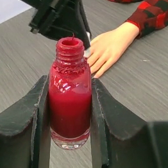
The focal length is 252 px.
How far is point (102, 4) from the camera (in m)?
0.77
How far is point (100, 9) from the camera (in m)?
0.76
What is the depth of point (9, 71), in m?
0.63
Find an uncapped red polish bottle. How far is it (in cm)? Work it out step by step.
Position in the image: (70, 98)
Edges: (49, 93), (91, 92)
Apparent span = √((91 − 49)² + (93 − 92)²) = 42 px
Real span ≈ 1.9 cm
Depth = focal length × real span / apparent span = 252 × 1.9 / 42 = 11.4 cm
